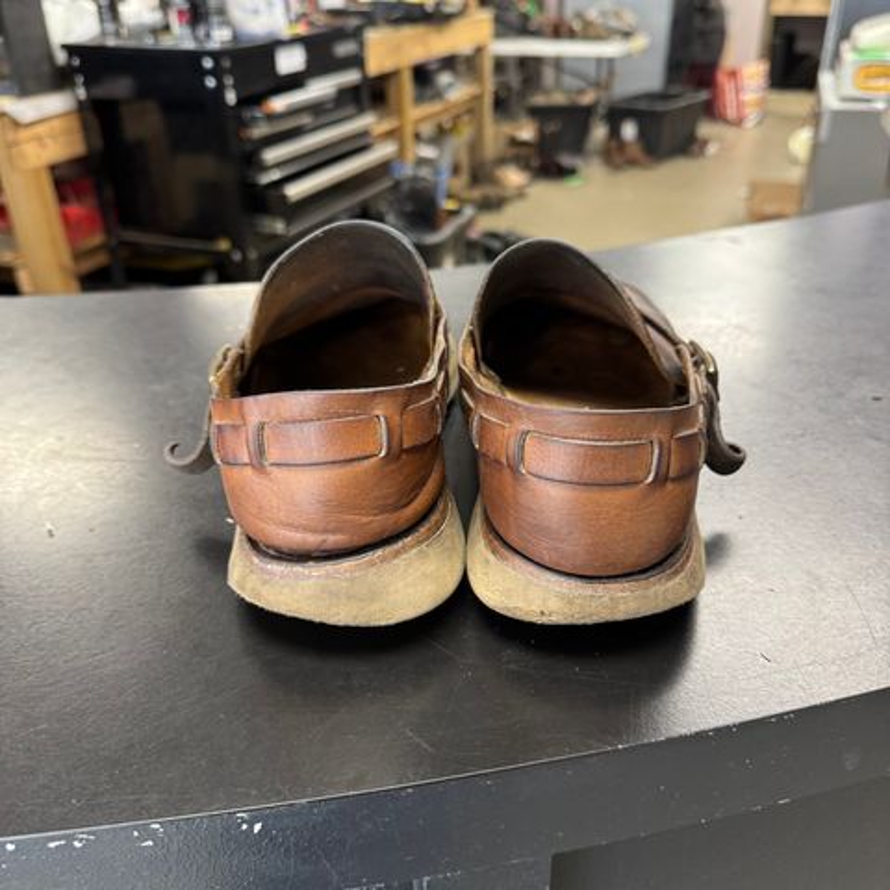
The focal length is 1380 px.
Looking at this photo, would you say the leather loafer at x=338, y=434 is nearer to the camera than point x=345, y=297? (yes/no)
Yes
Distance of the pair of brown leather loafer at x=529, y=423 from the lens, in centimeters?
52.1 centimeters
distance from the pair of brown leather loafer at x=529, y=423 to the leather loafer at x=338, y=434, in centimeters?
7.2 centimeters
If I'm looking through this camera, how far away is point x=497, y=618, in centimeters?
55.6 centimeters
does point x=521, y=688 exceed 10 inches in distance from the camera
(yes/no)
Yes
